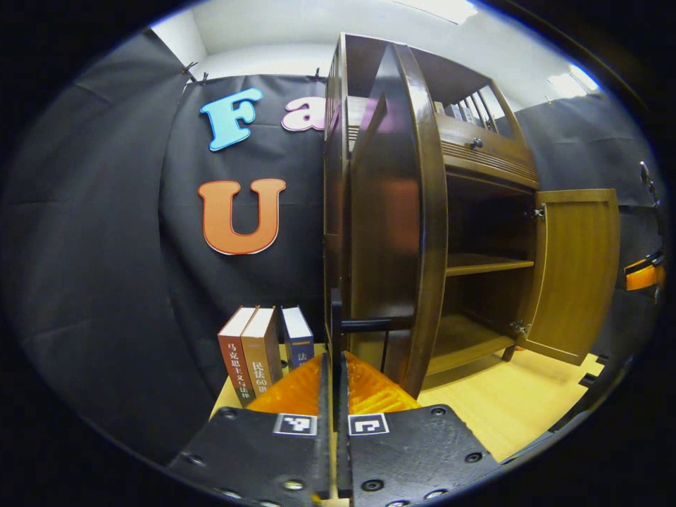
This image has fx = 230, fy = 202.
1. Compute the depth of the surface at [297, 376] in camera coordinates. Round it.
10 cm.
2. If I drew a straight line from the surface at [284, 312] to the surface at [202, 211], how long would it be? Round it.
About 52 cm, straight-line.
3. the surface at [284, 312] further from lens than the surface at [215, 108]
no
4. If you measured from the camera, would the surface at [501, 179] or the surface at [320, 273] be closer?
Pretty sure it's the surface at [501, 179].
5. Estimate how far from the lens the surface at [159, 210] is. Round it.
Close to 59 cm.
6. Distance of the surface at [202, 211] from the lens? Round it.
I'd estimate 67 cm.
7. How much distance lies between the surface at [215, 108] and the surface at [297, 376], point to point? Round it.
102 cm
